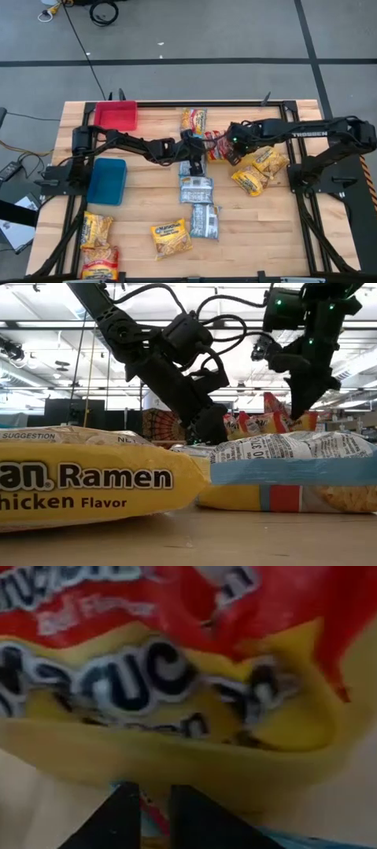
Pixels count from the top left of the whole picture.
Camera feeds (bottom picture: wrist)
[request] In this picture, how far from the camera is point [75, 820]? A rough figure will do. Reply in plain English.
[reply] It's about 15 centimeters away.
[request] Please tell me the depth of point [246, 688] as seen from the camera. A rough figure will do. Reply in plain English.
[reply] The camera is 9 centimeters from point [246, 688].
[request] Give me the range from the camera to point [4, 578]. A rough figure will do. Reply in plain English.
[reply] It's roughly 8 centimeters from the lens.
[request] Tell me which of point [125, 794] and point [365, 737] sits nearer to the lens. Reply in plain English.
[reply] Point [125, 794] sits closer.
[request] distance camera point [191, 848]
A rough figure will do. Reply in plain English.
[reply] Close to 8 centimeters.
[request] depth of point [292, 583]
A rough figure will do. Reply in plain English.
[reply] Roughly 8 centimeters.
